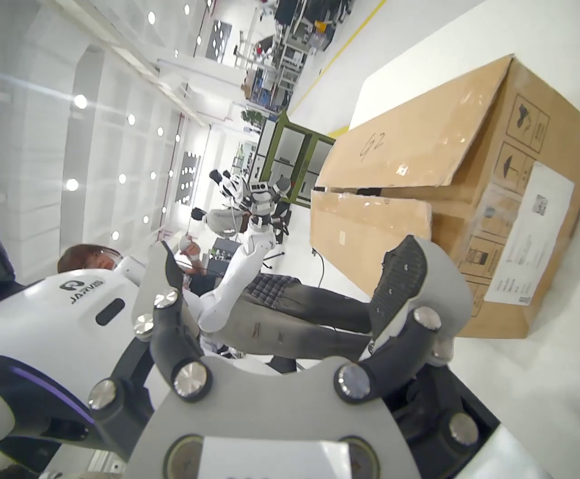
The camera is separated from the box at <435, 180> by 17cm.
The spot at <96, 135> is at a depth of 390cm.
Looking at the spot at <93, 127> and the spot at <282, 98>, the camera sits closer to the spot at <93, 127>.
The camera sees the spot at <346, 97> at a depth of 225cm.
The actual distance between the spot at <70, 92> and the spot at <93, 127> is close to 66cm.
